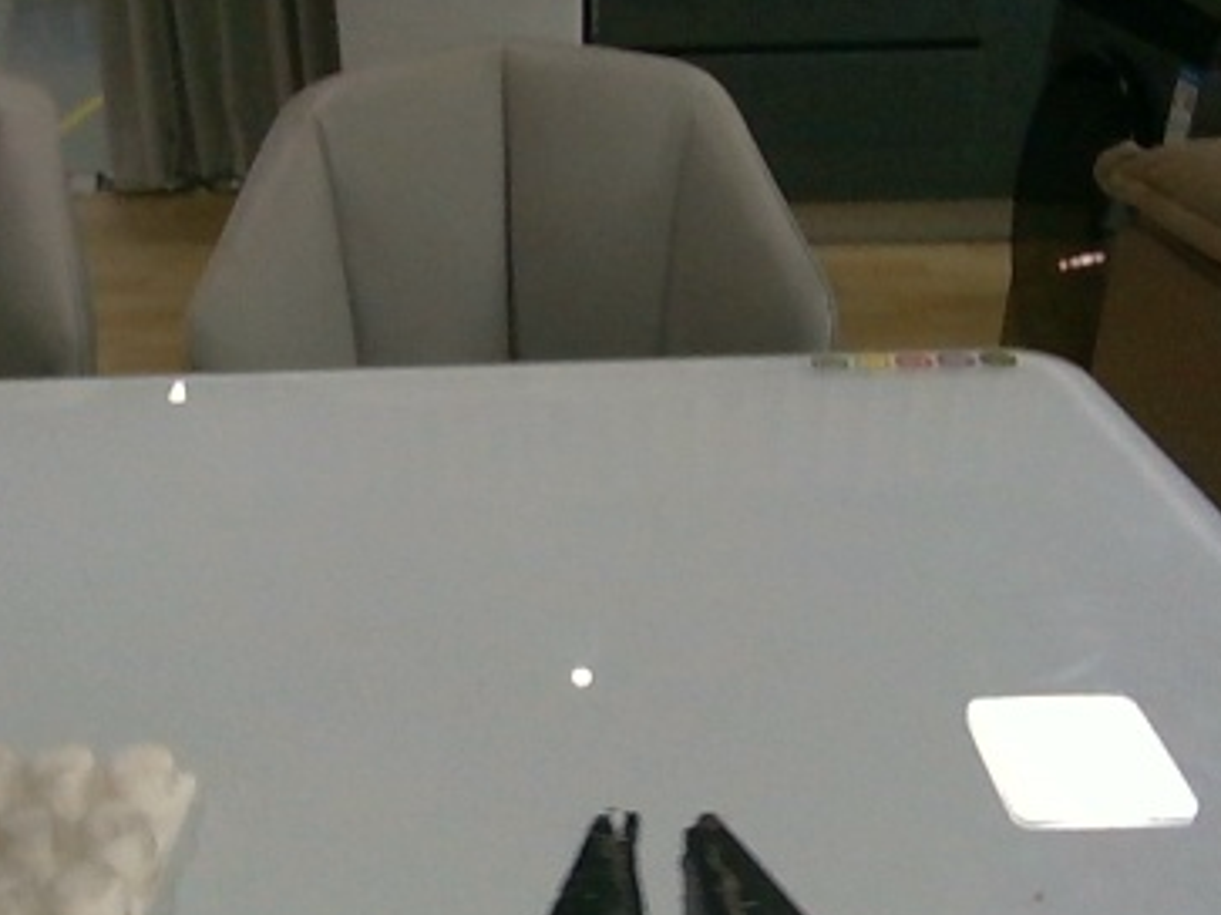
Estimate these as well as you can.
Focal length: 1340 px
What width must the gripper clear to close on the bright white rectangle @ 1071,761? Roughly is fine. I'd say 8 centimeters.
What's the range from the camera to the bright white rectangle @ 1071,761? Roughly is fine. That's 55 centimeters.
